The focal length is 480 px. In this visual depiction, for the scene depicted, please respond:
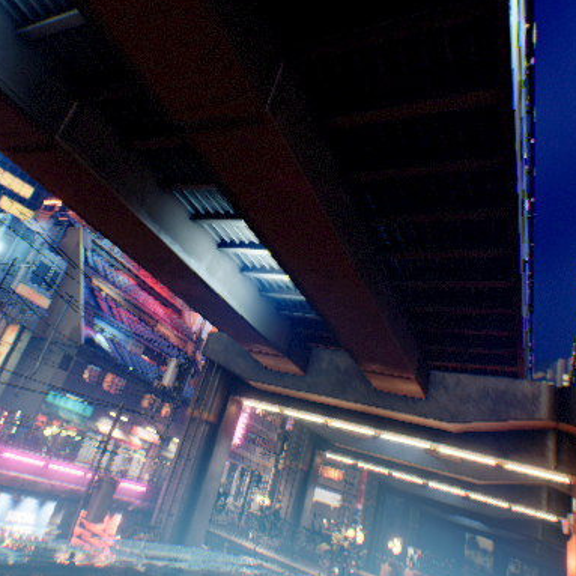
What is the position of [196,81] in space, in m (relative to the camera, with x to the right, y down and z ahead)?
(-1.51, -3.38, 7.46)

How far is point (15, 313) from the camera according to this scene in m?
30.2

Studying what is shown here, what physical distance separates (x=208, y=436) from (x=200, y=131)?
64.9 feet

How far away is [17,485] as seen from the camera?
16.8m

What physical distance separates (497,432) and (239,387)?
1206 centimetres

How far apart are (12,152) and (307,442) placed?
31074 mm

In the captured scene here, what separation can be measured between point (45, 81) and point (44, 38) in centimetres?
102

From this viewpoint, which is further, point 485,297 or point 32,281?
point 32,281

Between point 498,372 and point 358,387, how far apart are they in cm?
570

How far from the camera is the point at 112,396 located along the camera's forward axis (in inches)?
1377

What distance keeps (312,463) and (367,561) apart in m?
22.8

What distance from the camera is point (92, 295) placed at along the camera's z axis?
117 ft

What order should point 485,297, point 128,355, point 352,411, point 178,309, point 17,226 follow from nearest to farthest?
point 485,297, point 352,411, point 17,226, point 128,355, point 178,309

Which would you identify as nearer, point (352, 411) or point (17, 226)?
point (352, 411)

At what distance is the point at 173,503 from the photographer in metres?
23.8

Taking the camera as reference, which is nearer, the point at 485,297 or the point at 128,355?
the point at 485,297

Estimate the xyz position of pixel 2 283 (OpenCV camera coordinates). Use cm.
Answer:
(-1672, -29, 2646)

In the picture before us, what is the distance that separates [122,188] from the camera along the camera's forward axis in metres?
12.1

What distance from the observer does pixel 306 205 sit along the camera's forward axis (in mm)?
10073

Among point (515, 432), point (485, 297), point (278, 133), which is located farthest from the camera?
point (515, 432)

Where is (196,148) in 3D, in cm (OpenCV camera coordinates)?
(-183, -278, 913)

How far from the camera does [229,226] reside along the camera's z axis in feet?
50.3

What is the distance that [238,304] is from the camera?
700 inches
